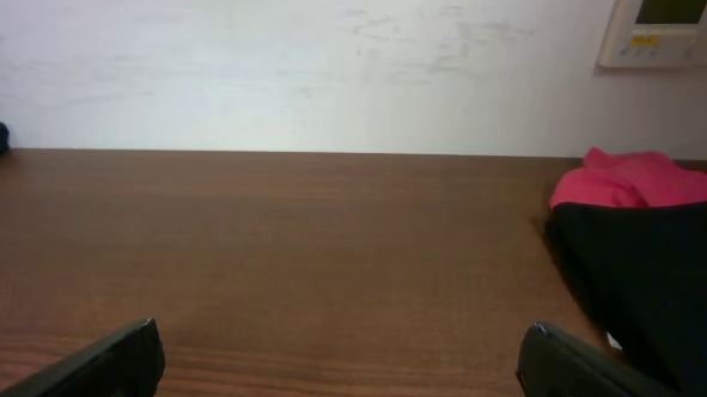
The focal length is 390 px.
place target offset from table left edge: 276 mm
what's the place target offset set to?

The place target offset is 276 mm from the table's left edge.

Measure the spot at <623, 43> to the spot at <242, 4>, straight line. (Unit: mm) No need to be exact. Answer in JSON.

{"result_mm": 523}

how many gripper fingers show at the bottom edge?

two

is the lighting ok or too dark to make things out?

ok, indoor light, a bit dim

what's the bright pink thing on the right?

a crumpled pink cloth

